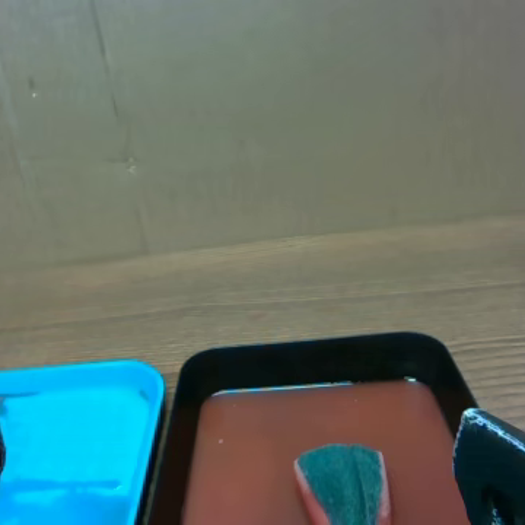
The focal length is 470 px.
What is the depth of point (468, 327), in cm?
40.5
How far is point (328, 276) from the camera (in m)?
0.523
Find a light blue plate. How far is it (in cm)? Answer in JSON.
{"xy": [79, 410], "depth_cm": 38.2}
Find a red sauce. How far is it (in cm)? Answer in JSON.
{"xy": [261, 428], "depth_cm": 33.3}
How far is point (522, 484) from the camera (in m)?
0.074
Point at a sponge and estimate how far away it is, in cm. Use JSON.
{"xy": [339, 468], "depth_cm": 26.6}
